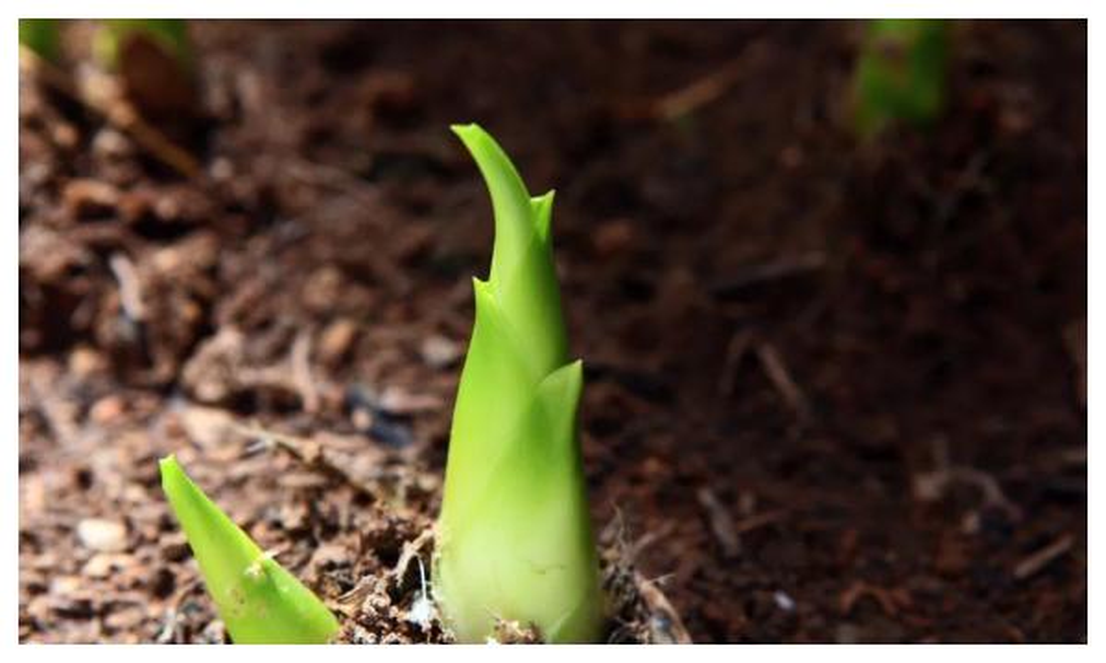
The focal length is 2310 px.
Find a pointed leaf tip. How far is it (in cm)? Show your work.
Location: (244, 573)
Opposite edges: (159, 461), (305, 643)
Size in the image = √((305 − 159)² + (643 − 461)²) = 233 px
Actual size ≈ 3.7 cm
Distance = focal length × actual size / size in the image = 2310 × 3.7 / 233 = 36.7 cm
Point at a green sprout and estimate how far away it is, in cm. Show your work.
Location: (518, 442)
Opposite edges: (482, 129), (526, 627)
Size in the image = √((526 − 482)² + (627 − 129)²) = 500 px
Actual size ≈ 7.9 cm
Distance = focal length × actual size / size in the image = 2310 × 7.9 / 500 = 36.5 cm
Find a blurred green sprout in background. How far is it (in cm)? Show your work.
Location: (900, 74)
Opposite edges: (869, 139), (926, 19)
Size in the image = √((926 − 869)² + (139 − 19)²) = 133 px
Actual size ≈ 3.0 cm
Distance = focal length × actual size / size in the image = 2310 × 3.0 / 133 = 52.1 cm
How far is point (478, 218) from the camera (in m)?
0.526
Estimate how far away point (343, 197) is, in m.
0.530
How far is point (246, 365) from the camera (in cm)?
48.5
